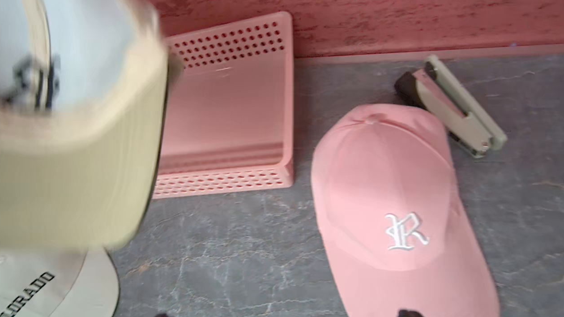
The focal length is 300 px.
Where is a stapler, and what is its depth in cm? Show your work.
Location: (458, 109)
Endpoints: (414, 71), (486, 151)
Size in pixels = √((486 − 414)² + (151 − 71)²) = 108 px
Real size ≈ 13.9 cm
Depth = focal length × real size ÷ size in pixels = 300 × 13.9 ÷ 108 = 38.6 cm
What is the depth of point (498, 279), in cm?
32.6
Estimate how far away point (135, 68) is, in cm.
18.6
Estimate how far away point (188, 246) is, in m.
0.434
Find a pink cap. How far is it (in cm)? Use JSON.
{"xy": [391, 221], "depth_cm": 29.7}
